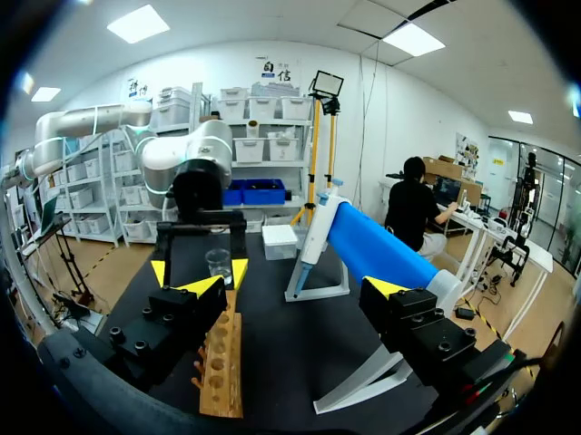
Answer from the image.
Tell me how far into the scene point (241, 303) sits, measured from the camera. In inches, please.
Maybe 16.3 inches.

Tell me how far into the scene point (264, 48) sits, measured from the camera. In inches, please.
Maybe 70.0 inches.

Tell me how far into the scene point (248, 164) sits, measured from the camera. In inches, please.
Maybe 69.1 inches.

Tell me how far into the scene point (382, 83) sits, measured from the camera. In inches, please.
Maybe 85.4 inches.

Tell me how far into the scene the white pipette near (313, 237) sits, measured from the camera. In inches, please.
Maybe 12.0 inches.

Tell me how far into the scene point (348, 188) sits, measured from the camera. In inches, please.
Maybe 102.2 inches.

